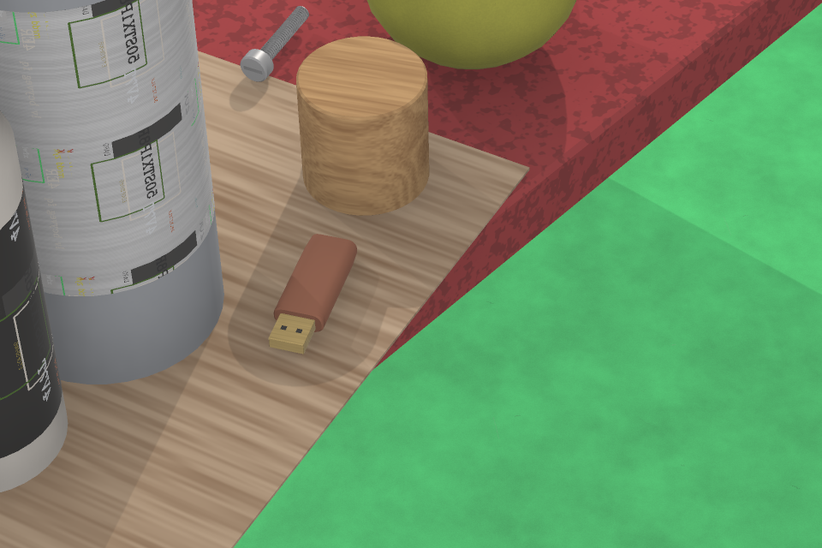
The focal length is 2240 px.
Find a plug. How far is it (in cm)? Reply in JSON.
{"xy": [312, 292], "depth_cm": 73.7}
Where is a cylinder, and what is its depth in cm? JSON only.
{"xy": [363, 125], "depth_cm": 74.6}
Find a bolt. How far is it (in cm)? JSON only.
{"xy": [263, 57], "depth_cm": 82.2}
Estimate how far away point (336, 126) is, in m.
0.748
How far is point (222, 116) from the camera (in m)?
0.815
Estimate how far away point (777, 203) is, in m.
1.933
